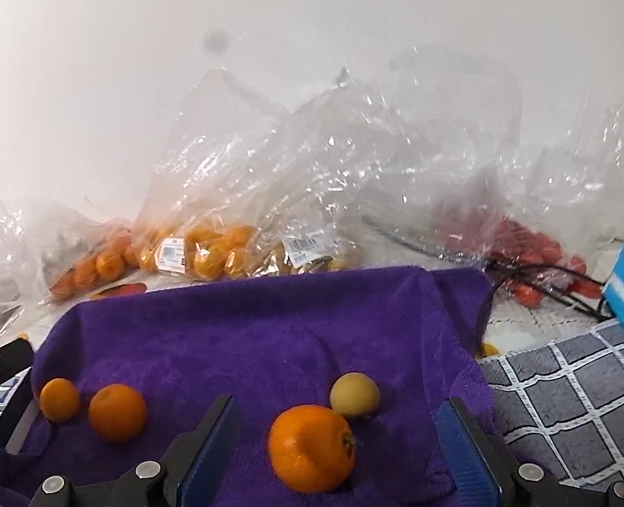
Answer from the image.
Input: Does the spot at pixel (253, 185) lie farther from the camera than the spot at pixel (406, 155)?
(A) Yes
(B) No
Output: (A)
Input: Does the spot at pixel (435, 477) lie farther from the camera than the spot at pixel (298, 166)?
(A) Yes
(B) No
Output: (B)
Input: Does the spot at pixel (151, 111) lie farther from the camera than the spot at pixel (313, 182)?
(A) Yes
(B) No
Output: (A)
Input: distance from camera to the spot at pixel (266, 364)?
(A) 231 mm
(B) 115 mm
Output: (A)
